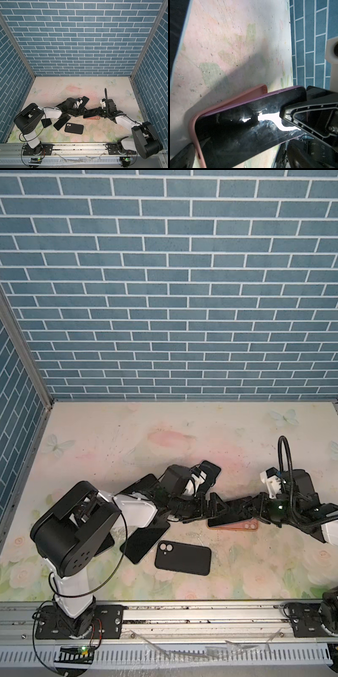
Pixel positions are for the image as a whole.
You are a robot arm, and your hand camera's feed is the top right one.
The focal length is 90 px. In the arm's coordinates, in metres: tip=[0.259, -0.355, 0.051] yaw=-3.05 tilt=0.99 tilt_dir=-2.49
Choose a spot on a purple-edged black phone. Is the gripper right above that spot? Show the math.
Purple-edged black phone: pixel (240, 130)
Where the gripper would land: (227, 141)
Gap right in the picture ≈ 0.012 m
Gap up in the picture ≈ 0.009 m
Picture right, in the arm's axes = (cos(yaw), sin(yaw)) = (cos(-3.05), sin(-3.05)) = (-0.996, -0.091)
Picture up, in the arm's axes = (-sin(yaw), cos(yaw)) = (0.091, -0.996)
Move = gap right * picture right + gap up * picture up = 0.012 * (-0.996, -0.091) + 0.009 * (0.091, -0.996) = (-0.011, -0.010) m
Target = tip + move = (0.259, -0.355) + (-0.011, -0.010) = (0.248, -0.365) m
Length of the move = sqrt((-0.011)^2 + (-0.010)^2) = 0.015 m
Lined up (within 0.02 m)? 0.015 < 0.02, so yes
